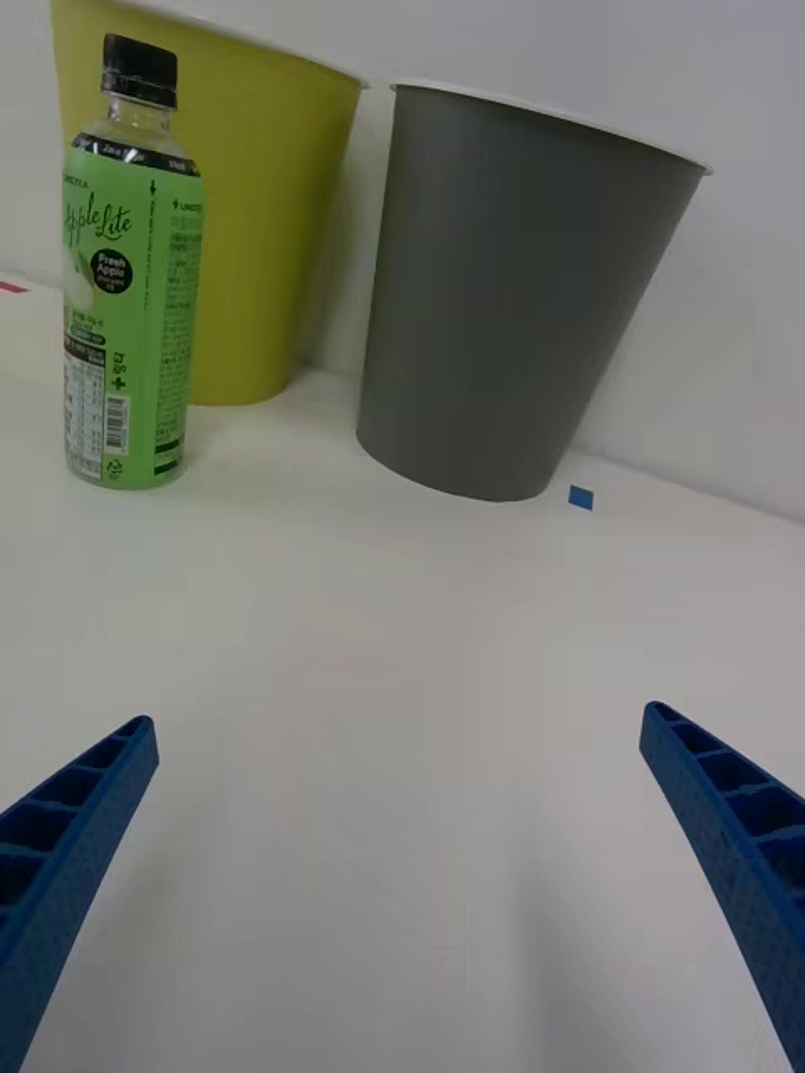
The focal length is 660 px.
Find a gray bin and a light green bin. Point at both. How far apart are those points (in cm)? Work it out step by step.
Gray bin: pixel (512, 304), depth ≈ 38.3 cm
Light green bin: pixel (252, 220), depth ≈ 41.9 cm
Difference across the image ≈ 17.4 cm
Depth difference = 41.9 - 38.3 = 3.6 cm
Distance = √(difference across the image² + depth difference²) = √(17.4² + 3.6²) = 17.8 cm
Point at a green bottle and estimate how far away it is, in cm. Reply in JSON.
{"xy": [126, 277], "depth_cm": 30.1}
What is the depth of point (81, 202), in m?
0.29
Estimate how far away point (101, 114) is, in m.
0.39
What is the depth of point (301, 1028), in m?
0.17
